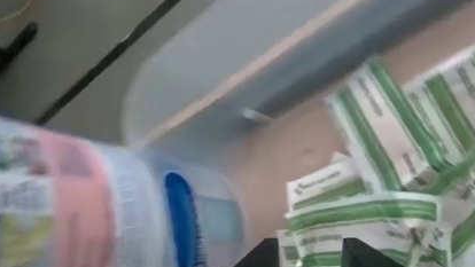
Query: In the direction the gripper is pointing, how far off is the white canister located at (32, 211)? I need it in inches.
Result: The white canister located at (32, 211) is 0.4 in ahead.
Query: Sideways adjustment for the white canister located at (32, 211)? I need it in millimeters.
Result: 89 mm to the left to line up with the white canister located at (32, 211).
